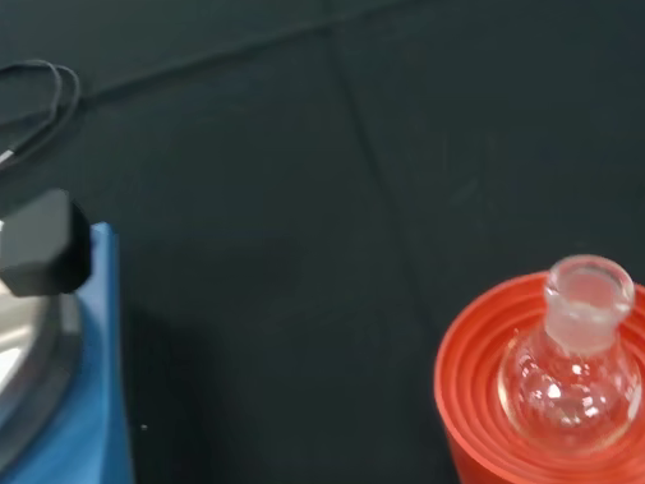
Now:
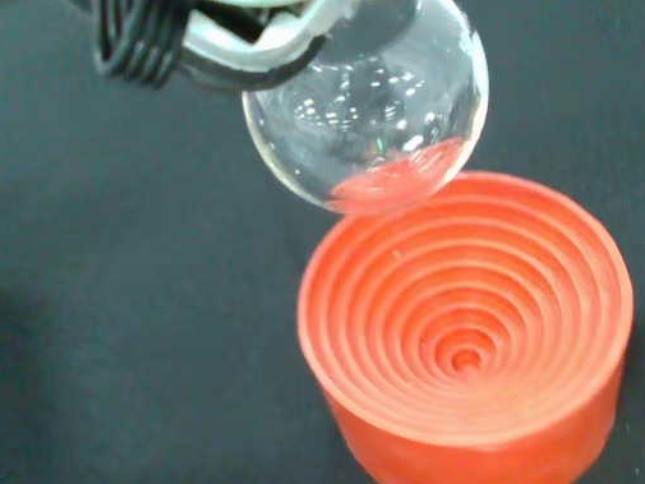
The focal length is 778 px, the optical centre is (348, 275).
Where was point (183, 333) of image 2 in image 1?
[325, 373]
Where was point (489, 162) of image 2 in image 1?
[598, 248]
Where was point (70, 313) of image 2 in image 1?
[234, 347]
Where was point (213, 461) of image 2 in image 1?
[348, 483]
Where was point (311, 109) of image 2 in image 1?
moved
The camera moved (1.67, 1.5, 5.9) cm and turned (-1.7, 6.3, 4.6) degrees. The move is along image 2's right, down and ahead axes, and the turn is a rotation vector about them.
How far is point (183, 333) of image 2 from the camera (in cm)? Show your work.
In image 1: (325, 373)
Lens distortion: small
With the camera's turn undone = (325, 373) rotated by (1.7, -6.3, -4.6) degrees = (246, 355)
Parallax in x = 246 − 183 = 63 px
Pixels from centre = 246 − 348 = -102 px
Depth = (focal length × move right − pixels from centre × move ahead) / parallax = (778 × 1.67 − (-102) × 5.9) / 63 = (1299.26 − (-601.8)) / 63 = 1901.06 / 63 = 30.2 cm
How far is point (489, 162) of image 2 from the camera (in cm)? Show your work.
In image 1: (598, 248)
Lens distortion: small
With the camera's turn undone = (598, 248) rotated by (1.7, -6.3, -4.6) degrees = (503, 210)
Parallax in y = 210 − 162 = 48 px
Pixels from centre = 210 − 275 = -65 px
Depth = (focal length × move down − pixels from centre × move ahead) / parallax = (778 × 1.5 − (-65) × 5.9) / 48 = (1167 − (-383.5)) / 48 = 1550.5 / 48 = 32.3 cm
